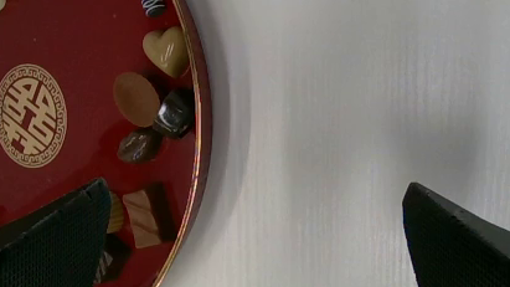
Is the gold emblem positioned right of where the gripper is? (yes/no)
no
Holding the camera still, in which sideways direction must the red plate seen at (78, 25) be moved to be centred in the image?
right
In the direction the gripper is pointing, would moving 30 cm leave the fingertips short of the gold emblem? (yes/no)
no
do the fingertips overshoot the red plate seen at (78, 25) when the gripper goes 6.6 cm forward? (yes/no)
no
